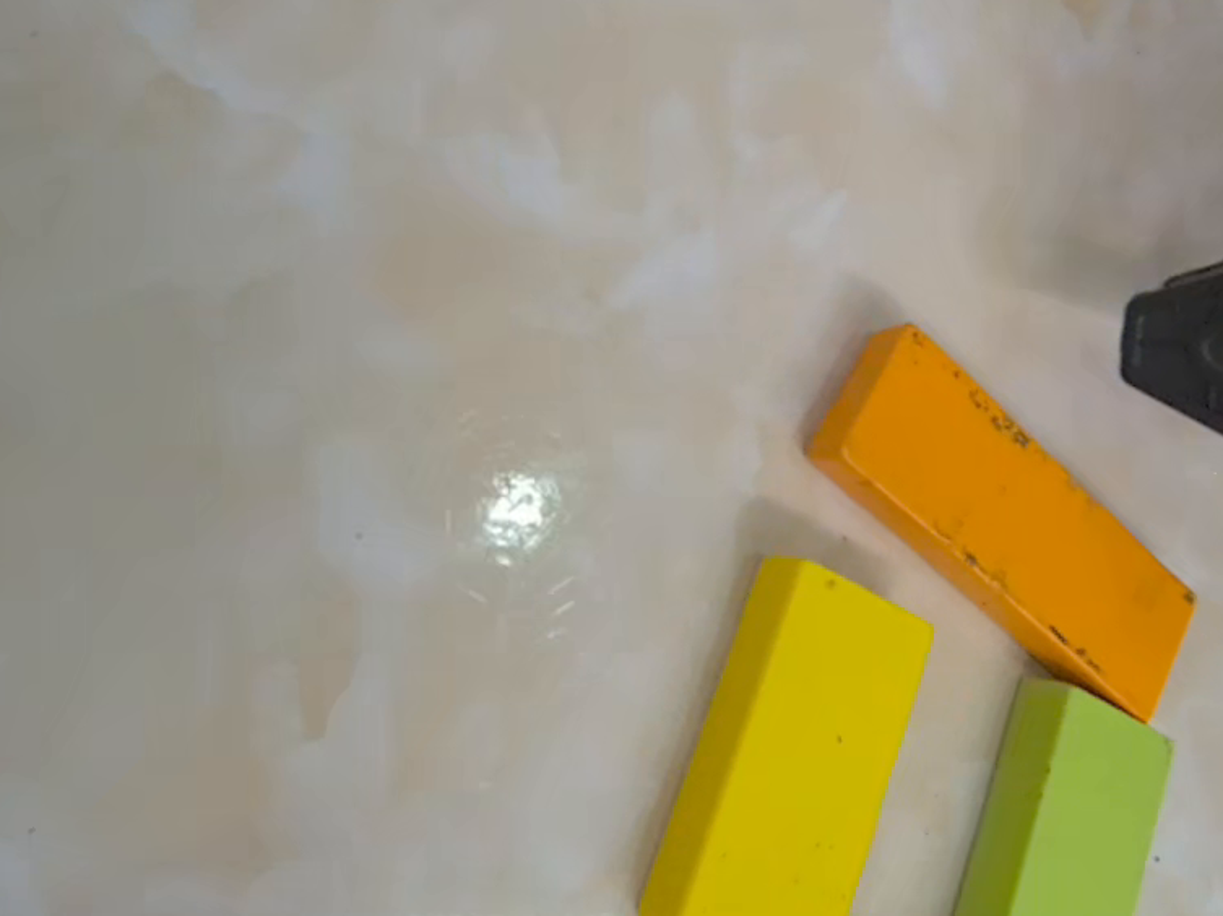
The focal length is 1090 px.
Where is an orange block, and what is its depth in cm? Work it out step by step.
Location: (924, 449)
Edges: (959, 587), (1064, 467)
Size in pixels = √((1064 - 959)² + (587 - 467)²) = 159 px
Real size ≈ 3.1 cm
Distance = focal length × real size / size in pixels = 1090 × 3.1 / 159 = 21.3 cm
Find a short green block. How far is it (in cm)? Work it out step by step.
Location: (1045, 915)
Edges: (973, 849), (1137, 896)
Size in pixels = √((1137 - 973)² + (896 - 849)²) = 171 px
Real size ≈ 3.3 cm
Distance = focal length × real size / size in pixels = 1090 × 3.3 / 171 = 21.0 cm
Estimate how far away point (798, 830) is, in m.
0.175
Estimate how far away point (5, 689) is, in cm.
14.2
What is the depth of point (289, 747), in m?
0.156
